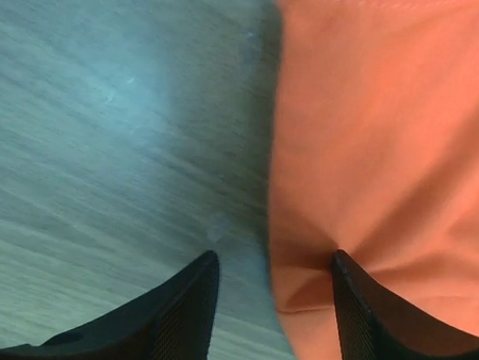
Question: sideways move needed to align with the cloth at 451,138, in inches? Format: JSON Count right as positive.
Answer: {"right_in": 2.4}

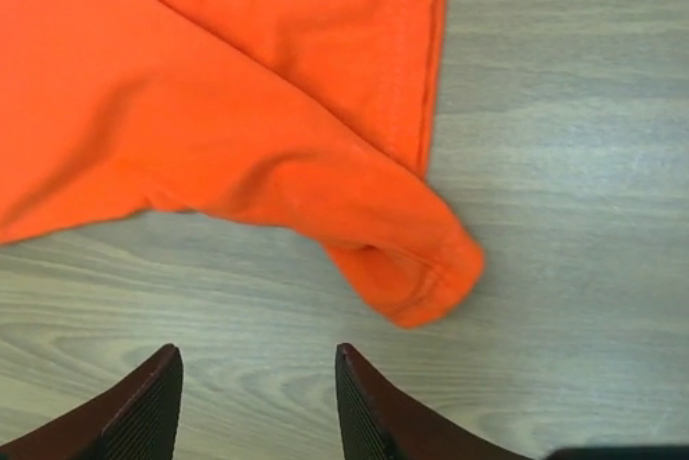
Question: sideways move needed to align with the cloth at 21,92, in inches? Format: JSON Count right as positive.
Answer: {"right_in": -4.9}

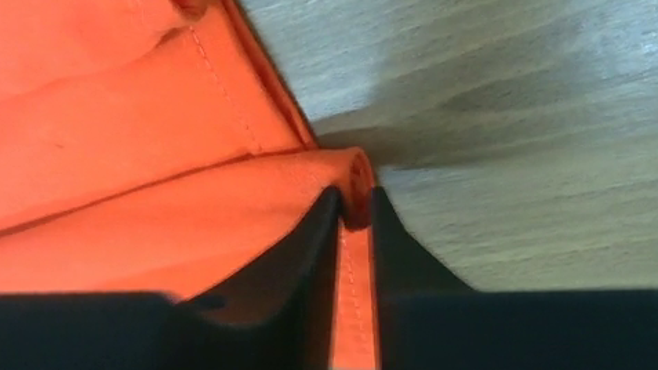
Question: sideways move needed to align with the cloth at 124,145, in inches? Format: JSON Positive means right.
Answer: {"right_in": -3.0}

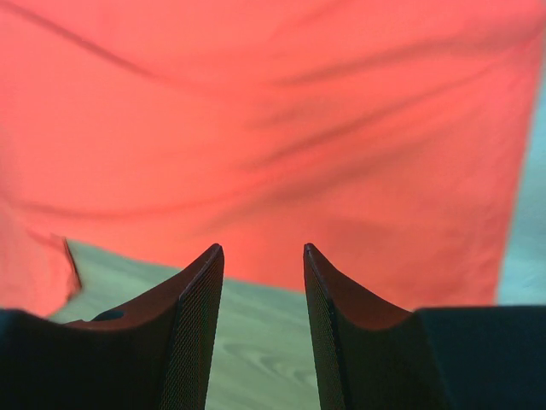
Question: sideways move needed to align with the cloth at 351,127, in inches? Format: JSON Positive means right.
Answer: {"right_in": 2.1}

